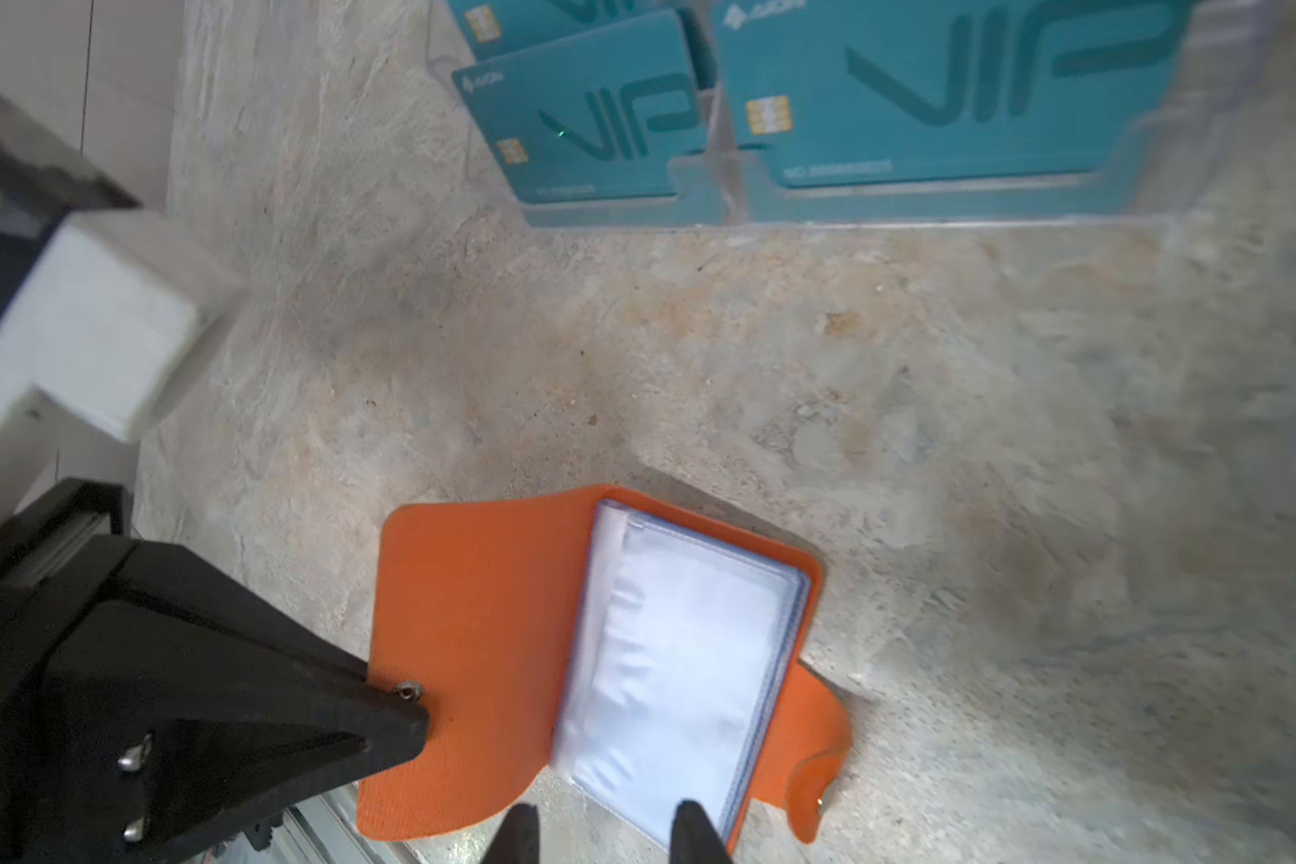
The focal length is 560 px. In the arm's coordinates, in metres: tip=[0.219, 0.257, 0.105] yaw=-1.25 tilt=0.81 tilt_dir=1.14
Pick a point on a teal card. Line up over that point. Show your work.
Teal card: pixel (586, 109)
Where the gripper would land: (774, 709)
Error right in the picture ≈ -0.040 m
Error up in the picture ≈ 0.167 m
Picture right, in the arm's axes = (cos(yaw), sin(yaw)) = (cos(-1.25), sin(-1.25)) = (0.315, -0.949)
Picture up, in the arm's axes = (-sin(yaw), cos(yaw)) = (0.949, 0.315)
Move = error right * picture right + error up * picture up = -0.040 * (0.315, -0.949) + 0.167 * (0.949, 0.315) = (0.146, 0.091) m
Target = tip + move = (0.219, 0.257) + (0.146, 0.091) = (0.365, 0.348) m
Length of the move = sqrt(0.146^2 + 0.091^2) = 0.172 m
Lined up before the move (within 0.02 m)? 0.172 >= 0.02, so no
